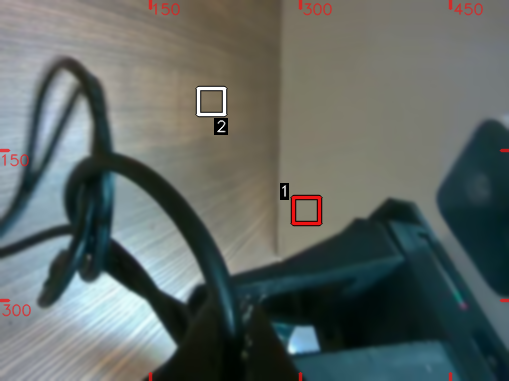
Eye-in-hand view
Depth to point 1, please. ~37.1 inches
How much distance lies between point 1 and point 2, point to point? ~19.0 inches
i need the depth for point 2 ~21.8 inches
